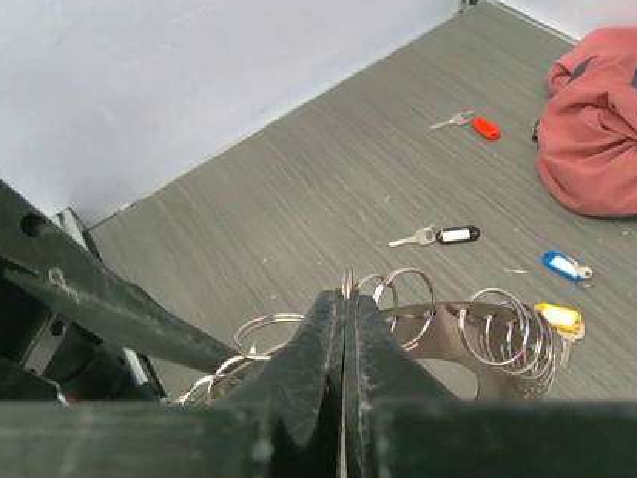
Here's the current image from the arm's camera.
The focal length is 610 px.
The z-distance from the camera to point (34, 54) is 73.7 centimetres.
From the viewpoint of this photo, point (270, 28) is 86.7 centimetres away.
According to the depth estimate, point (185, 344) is 19.2 centimetres from the camera.
